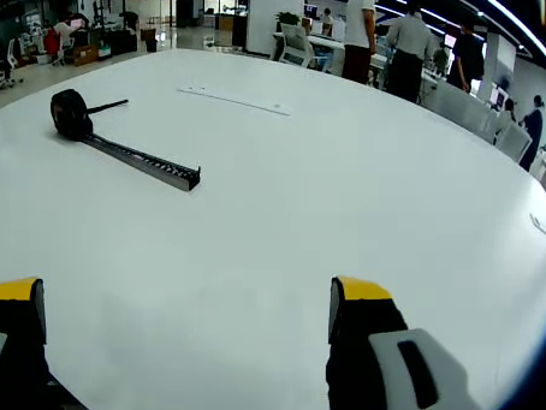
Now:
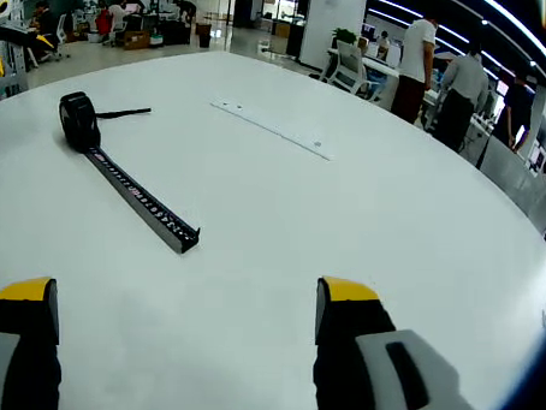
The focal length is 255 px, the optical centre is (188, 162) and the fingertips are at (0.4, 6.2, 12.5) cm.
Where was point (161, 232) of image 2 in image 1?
[169, 180]
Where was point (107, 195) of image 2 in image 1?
[113, 167]
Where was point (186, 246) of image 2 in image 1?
[191, 183]
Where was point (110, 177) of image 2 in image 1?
[111, 152]
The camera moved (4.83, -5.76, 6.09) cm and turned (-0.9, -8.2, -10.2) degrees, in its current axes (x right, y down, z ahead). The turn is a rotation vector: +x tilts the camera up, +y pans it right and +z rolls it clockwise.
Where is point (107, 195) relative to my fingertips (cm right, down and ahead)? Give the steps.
Match in image 1: (113, 167)
Lens distortion: small
Corrected for the turn = (113, 167) rotated by (0.9, 8.2, 10.2) degrees = (152, 153)
Disparity in x = 152 - 107 = 45 px
Pixels from centre = 152 - 188 = -36 px
Depth = (focal length × move right - pixels from centre × move ahead) / disparity = (255 × 4.83 - (-36) × 6.09) / 45 = (1231.65 - (-219.24)) / 45 = 1450.89 / 45 = 32.2 cm
Right of the camera ≈ -10.7 cm
Down from the camera ≈ 4.3 cm
From the fingertips = (right, down, depth) - fingertips = (-10.7, 4.3, 32.2) - (0.4, 6.2, 12.5) = (-11.1, -1.9, 19.7) cm
Would the fingertips close on that exact spot? no
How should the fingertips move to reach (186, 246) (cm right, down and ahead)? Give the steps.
Match in image 1: (191, 183)
Lens distortion: small
Corrected for the turn = (191, 183) rotated by (0.9, 8.2, 10.2) degrees = (224, 183)
Disparity in y = 183 - 246 = -63 px
Pixels from centre = 183 - 162 = 21 px
Depth = (focal length × move down - pixels from centre × move ahead) / disparity = (255 × (-5.76) - 21 × 6.09) / (-63) = (-1468.8 - 127.89) / (-63) = -1596.69 / (-63) = 25.3 cm
Right of the camera ≈ -0.3 cm
Down from the camera ≈ 8.6 cm
From the fingertips = (right, down, depth) - fingertips = (-0.3, 8.6, 25.3) - (0.4, 6.2, 12.5) = (-0.7, 2.4, 12.8) cm
Would the fingertips close on that exact spot? no
